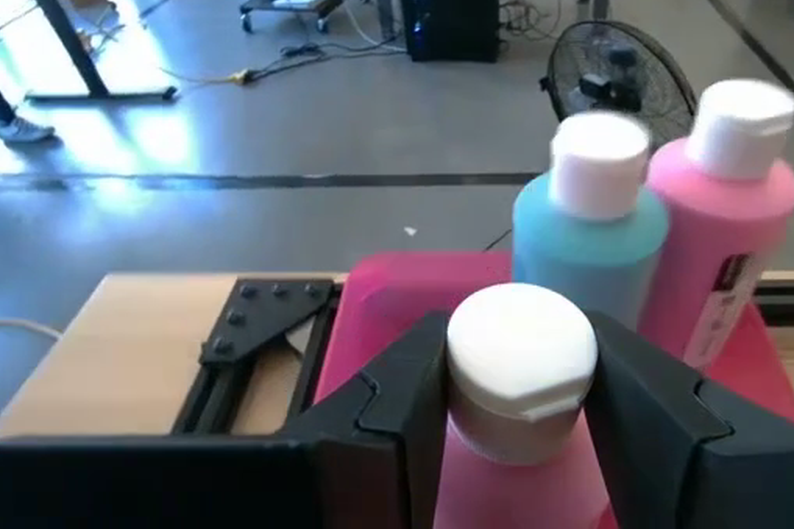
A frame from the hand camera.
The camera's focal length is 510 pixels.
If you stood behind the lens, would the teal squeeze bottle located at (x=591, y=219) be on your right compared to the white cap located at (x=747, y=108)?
no
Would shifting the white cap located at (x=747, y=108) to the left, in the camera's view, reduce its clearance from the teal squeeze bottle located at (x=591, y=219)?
yes
